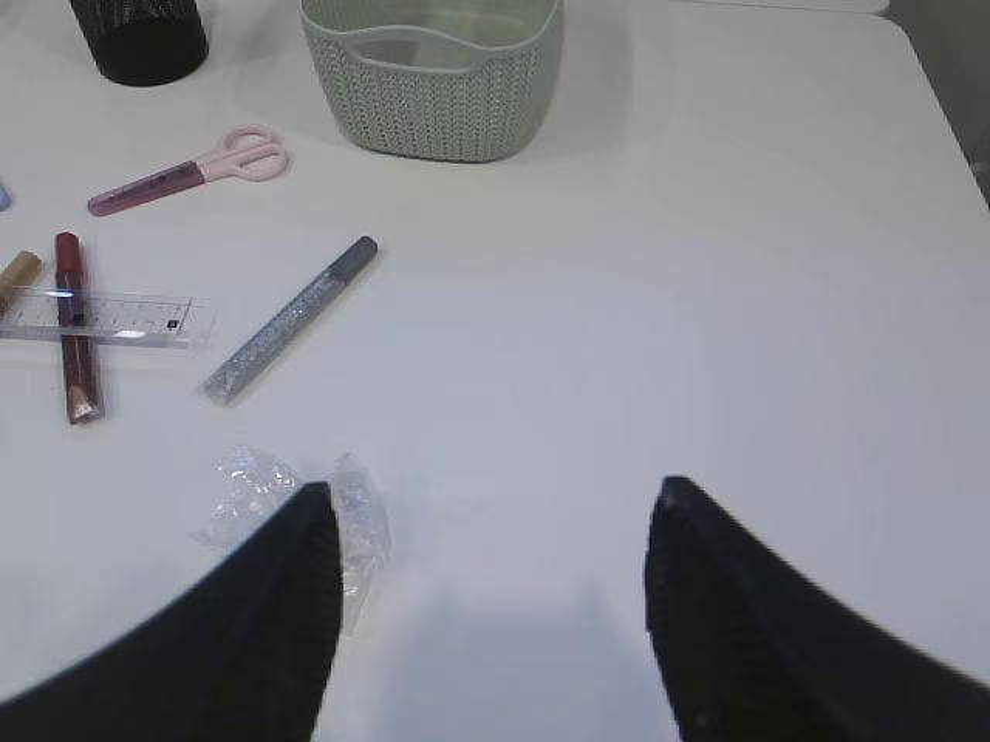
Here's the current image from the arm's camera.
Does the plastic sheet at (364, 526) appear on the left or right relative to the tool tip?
Left!

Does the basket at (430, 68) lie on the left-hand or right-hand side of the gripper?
Left, judging by the image.

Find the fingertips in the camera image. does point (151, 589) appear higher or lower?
In the camera image, point (151, 589) appears lower than the fingertips.

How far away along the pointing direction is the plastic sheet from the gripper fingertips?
18.2 cm in the pointing direction.

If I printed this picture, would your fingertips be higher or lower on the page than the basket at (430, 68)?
The fingertips are lower in the picture.

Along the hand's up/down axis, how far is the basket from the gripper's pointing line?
Around 3.6 cm up, I think.

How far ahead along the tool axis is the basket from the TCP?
36.1 cm ahead.

